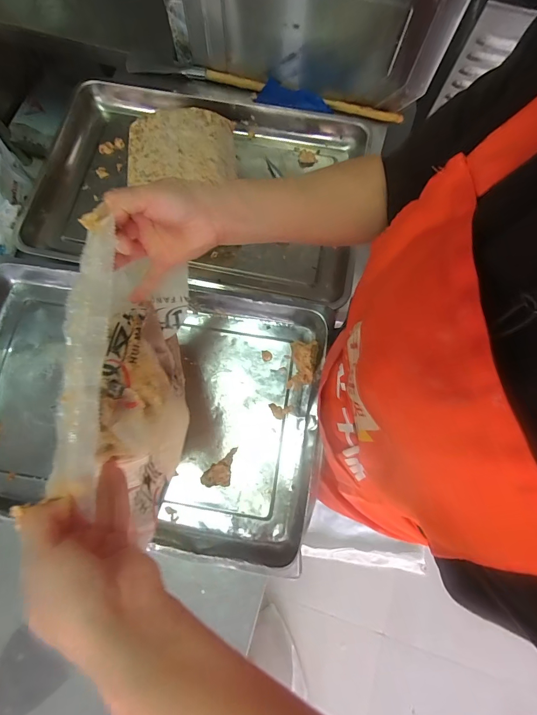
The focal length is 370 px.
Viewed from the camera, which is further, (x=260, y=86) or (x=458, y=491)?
(x=260, y=86)

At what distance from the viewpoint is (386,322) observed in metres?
0.258

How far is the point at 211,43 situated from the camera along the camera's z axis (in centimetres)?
65.4

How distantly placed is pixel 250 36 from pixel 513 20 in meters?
0.433

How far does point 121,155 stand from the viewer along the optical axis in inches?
27.00

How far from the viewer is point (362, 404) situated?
29.0cm

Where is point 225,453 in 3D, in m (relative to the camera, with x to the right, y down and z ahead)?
(-0.071, 0.146, 0.597)

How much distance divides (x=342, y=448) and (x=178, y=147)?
0.539 m

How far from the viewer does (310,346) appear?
0.584 metres

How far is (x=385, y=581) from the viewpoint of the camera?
1353 millimetres

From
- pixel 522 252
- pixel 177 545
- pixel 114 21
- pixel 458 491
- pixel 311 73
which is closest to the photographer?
pixel 522 252

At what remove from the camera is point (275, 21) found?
595 millimetres

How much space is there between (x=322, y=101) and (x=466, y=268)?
27.18 inches

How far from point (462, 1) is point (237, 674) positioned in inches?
32.30

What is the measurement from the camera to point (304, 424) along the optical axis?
58.3 centimetres

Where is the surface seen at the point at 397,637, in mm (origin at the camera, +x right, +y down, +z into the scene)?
(394, 859, 1262)

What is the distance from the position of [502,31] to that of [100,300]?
0.763 m

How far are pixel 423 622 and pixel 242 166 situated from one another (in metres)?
1.456

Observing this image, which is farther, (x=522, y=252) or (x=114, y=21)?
(x=114, y=21)

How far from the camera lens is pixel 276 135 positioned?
2.250ft

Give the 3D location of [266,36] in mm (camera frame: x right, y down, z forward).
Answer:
(-6, -595, 623)

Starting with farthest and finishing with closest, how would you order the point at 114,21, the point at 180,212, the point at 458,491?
1. the point at 114,21
2. the point at 180,212
3. the point at 458,491
